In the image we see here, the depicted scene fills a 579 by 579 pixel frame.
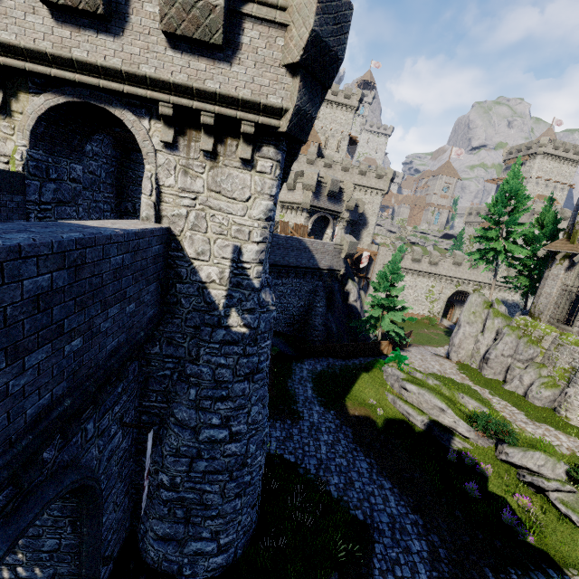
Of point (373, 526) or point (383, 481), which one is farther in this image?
point (383, 481)

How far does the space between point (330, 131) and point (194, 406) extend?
62053 mm

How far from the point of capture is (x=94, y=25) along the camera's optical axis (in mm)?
6438

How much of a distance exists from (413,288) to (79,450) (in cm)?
4954

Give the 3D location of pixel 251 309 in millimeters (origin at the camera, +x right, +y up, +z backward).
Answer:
(-1140, -618, -8789)

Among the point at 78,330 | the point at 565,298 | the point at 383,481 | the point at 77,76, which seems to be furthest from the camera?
the point at 565,298

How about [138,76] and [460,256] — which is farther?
[460,256]

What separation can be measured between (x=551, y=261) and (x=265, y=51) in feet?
89.7

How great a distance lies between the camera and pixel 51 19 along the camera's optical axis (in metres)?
6.36

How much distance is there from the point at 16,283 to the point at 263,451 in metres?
9.51

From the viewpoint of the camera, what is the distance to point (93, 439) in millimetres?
6621

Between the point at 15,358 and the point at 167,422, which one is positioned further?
the point at 167,422

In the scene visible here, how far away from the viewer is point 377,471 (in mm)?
15070

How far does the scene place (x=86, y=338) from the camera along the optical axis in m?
4.76

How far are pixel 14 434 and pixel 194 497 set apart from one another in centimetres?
749

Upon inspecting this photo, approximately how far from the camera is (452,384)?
21.2 metres

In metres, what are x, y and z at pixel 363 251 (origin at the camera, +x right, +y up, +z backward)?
(11.91, 6.21, -46.75)

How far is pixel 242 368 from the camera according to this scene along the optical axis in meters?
8.95

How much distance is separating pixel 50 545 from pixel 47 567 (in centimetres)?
78

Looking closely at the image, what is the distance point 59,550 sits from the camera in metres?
7.37

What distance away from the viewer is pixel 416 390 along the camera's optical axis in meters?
19.7

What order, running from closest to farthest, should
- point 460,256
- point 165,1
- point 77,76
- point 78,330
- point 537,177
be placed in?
point 78,330
point 165,1
point 77,76
point 460,256
point 537,177

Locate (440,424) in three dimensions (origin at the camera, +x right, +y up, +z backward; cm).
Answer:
(943, -847, -1812)
